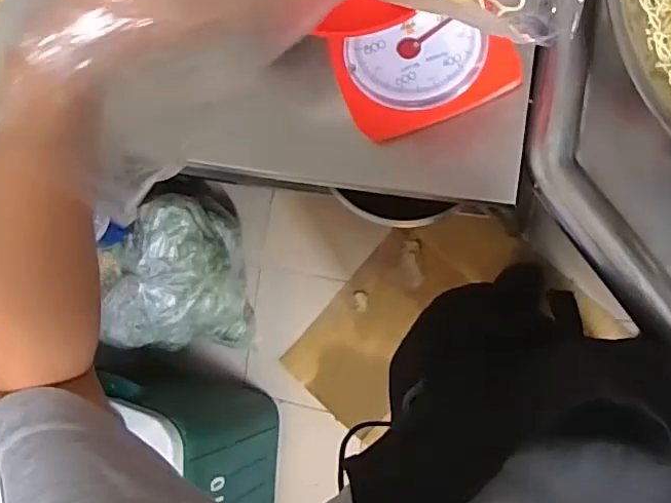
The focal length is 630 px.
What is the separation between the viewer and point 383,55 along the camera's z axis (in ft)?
1.51

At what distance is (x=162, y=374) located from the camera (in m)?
1.39

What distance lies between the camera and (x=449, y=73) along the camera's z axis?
0.47 metres

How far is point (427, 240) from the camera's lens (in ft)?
4.53

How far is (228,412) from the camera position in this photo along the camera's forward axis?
4.460 feet

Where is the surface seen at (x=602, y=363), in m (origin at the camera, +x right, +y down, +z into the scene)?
(0.181, 0.083, 0.407)

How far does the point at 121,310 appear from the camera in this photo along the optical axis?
1271 millimetres

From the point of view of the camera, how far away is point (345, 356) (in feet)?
4.77

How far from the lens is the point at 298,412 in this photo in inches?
57.36

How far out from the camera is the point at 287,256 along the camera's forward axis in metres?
1.49
